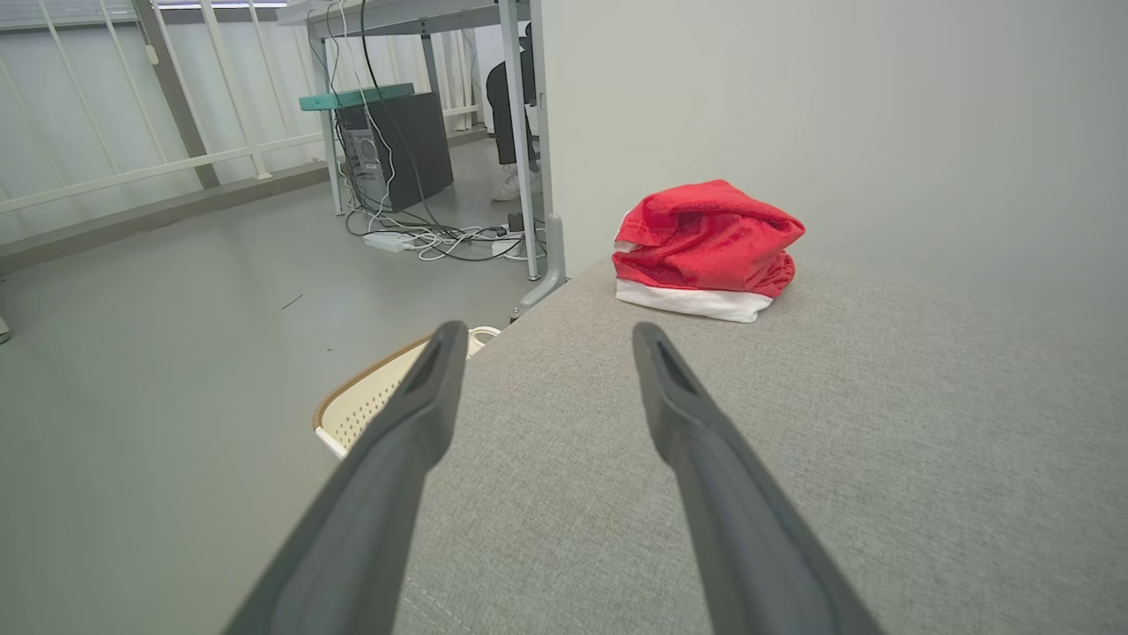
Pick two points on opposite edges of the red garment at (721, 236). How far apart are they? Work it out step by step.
Real span ≈ 13.9 cm
Endpoints: (621, 227), (791, 243)
Apparent span = √((791 - 621)² + (243 - 227)²) = 171 px
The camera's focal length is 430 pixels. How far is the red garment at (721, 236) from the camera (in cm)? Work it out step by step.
Distance from the camera = focal length · real span / apparent span = 430 · 13.9 / 171 = 35.0 cm
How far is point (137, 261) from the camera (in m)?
1.84
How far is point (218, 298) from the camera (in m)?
1.44
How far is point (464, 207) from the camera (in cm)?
190.6
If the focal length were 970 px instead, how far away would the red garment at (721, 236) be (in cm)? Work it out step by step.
Distance from the camera = focal length · real span / apparent span = 970 · 13.9 / 171 = 78.8 cm
